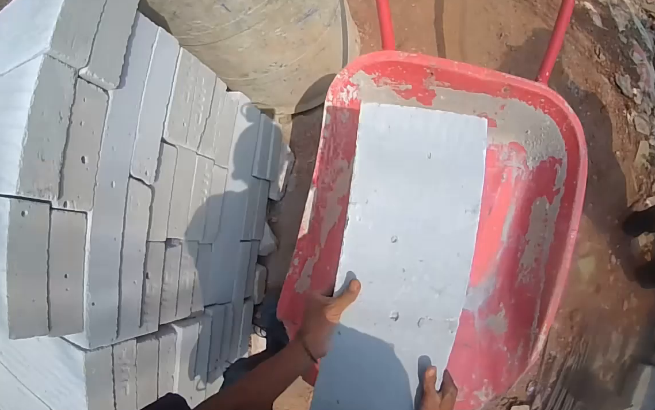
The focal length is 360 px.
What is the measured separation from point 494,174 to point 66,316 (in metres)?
0.965

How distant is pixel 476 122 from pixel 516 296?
0.543 m

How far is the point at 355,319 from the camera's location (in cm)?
50.5

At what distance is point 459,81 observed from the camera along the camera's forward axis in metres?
0.713

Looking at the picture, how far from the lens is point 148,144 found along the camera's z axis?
575 mm

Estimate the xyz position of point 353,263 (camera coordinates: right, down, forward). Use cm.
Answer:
(3.8, 8.3, 50.5)

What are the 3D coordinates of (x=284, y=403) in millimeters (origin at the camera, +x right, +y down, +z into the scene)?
(-141, 768, 1207)

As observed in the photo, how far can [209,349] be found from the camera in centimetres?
88.4

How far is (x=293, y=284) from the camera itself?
790 millimetres

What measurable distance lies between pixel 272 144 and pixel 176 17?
562 mm

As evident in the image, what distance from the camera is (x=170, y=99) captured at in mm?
619

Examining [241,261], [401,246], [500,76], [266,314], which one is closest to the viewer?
[401,246]

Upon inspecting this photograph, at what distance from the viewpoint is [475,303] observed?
2.867 feet

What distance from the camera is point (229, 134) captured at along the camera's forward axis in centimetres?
89.3

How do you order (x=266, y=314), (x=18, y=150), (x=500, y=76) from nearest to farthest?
(x=18, y=150) < (x=500, y=76) < (x=266, y=314)

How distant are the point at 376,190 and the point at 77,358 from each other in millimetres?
572

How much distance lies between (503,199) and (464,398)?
1.698 feet

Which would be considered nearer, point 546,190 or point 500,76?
point 500,76

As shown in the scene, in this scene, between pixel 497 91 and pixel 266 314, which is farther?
pixel 266 314

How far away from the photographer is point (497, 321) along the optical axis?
0.822 m

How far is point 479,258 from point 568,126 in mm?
406

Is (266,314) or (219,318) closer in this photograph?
(219,318)

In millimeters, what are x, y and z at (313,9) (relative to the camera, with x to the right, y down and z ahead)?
(-26, -521, 844)
